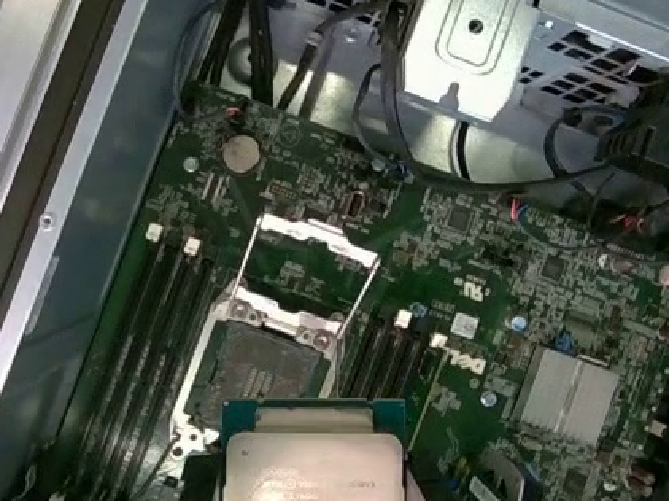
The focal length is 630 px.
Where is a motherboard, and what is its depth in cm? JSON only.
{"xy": [288, 267], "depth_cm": 33.9}
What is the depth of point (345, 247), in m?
0.293
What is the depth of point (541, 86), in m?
0.345
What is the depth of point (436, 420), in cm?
34.0
